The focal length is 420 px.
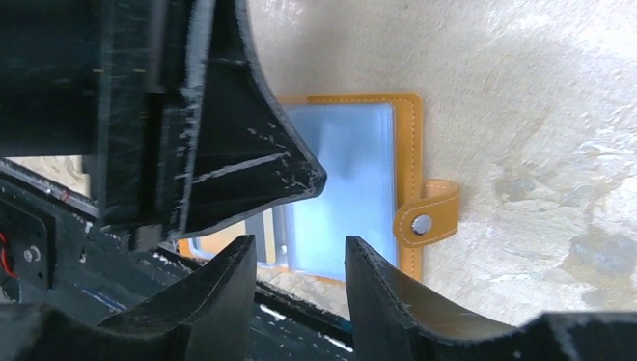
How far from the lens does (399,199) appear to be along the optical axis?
0.669ft

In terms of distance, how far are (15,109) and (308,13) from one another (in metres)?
0.145

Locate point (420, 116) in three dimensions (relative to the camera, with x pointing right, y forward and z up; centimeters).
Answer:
(4.7, 19.4, 2.9)

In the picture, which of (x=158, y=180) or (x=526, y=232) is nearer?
(x=158, y=180)

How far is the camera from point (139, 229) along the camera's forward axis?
0.394 ft

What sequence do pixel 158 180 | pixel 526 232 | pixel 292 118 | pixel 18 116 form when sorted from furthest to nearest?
pixel 292 118, pixel 526 232, pixel 158 180, pixel 18 116

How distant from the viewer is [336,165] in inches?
8.39

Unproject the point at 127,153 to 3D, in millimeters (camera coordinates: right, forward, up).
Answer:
(-52, 111, 7)

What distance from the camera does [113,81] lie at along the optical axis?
101 mm

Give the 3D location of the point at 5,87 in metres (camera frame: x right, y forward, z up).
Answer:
(-0.075, 0.096, 0.022)

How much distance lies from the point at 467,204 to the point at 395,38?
0.085m

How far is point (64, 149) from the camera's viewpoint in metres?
0.115

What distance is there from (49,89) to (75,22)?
18mm

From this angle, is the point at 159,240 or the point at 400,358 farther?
the point at 159,240

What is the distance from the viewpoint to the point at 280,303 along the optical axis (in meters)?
0.262

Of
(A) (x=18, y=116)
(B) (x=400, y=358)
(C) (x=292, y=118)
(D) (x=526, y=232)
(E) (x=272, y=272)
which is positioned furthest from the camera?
(E) (x=272, y=272)

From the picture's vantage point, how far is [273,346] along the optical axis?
268 millimetres

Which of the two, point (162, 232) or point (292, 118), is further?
point (292, 118)

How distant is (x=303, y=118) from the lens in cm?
21.5

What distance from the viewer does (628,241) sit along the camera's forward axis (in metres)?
0.177

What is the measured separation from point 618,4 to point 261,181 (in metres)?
0.152

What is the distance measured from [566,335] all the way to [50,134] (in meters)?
0.121

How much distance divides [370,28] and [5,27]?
147 mm
